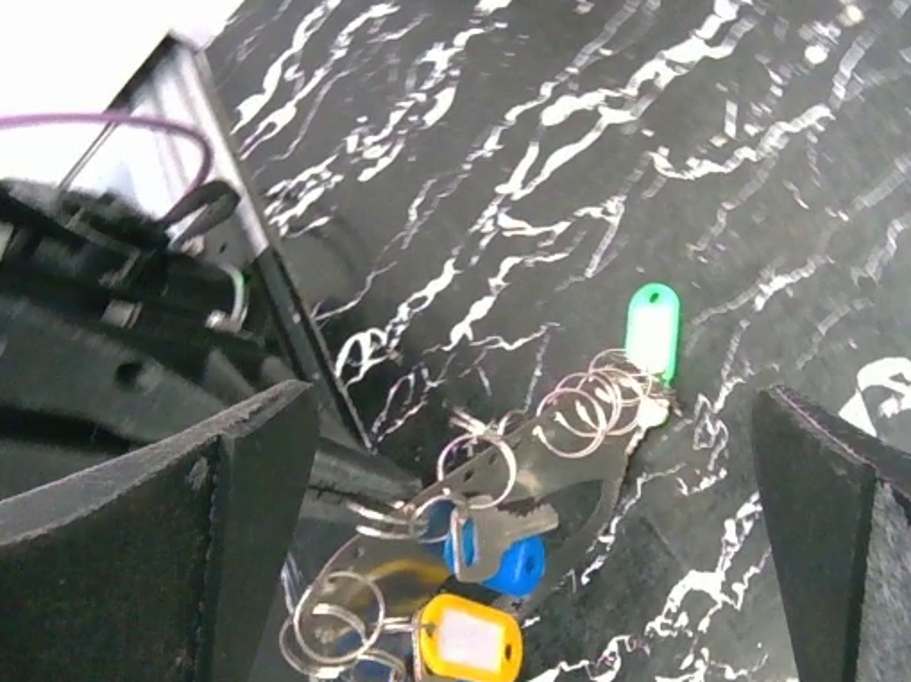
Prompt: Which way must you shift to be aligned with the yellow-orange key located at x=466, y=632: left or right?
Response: Left

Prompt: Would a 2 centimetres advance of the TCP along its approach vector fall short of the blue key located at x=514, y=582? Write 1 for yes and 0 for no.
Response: 0

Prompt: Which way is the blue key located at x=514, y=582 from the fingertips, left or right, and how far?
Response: Left by 0.9 centimetres

